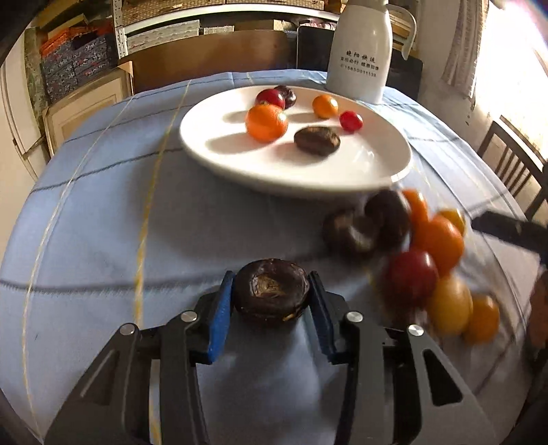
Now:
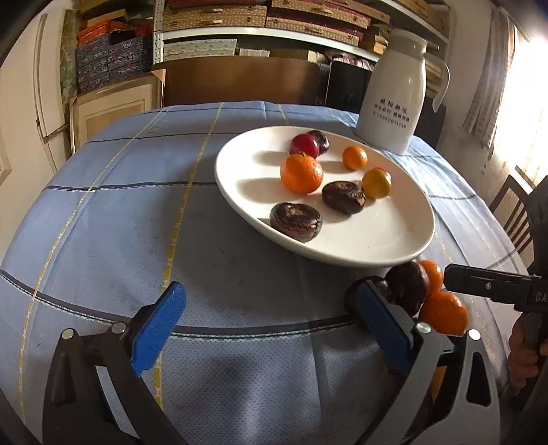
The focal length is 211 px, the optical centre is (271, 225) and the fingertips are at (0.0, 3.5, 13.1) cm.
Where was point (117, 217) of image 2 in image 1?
[96, 198]
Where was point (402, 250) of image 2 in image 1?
[379, 179]
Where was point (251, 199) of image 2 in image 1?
[219, 153]
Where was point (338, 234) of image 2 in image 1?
[312, 171]
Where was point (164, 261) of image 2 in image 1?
[140, 224]
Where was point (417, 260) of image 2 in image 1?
[396, 188]
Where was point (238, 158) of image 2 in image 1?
[206, 121]
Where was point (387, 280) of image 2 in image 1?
[365, 211]
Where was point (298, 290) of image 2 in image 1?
[271, 228]
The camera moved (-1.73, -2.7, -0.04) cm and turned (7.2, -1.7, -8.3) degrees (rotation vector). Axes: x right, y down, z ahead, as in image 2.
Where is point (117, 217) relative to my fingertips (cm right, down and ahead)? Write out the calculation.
In image 1: (96, 198)
Lens distortion: too large to triangulate
Depth ≈ 18.4 cm
Right of the camera ≈ -16.6 cm
Down from the camera ≈ -0.9 cm
From the fingertips = (right, down, depth) - fingertips = (-16.6, -0.9, 18.4) - (0.0, 3.5, 13.1) = (-16.6, -4.4, 5.3) cm
Between the fingers? no
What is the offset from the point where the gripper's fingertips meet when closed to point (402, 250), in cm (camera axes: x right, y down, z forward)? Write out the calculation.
In image 1: (379, 179)
Lens distortion: too large to triangulate
Depth ≈ 16.9 cm
Right of the camera ≈ 12.4 cm
Down from the camera ≈ 2.4 cm
From the fingertips = (right, down, depth) - fingertips = (12.4, 2.4, 16.9) - (0.0, 3.5, 13.1) = (12.4, -1.1, 3.8) cm
Between the fingers? no
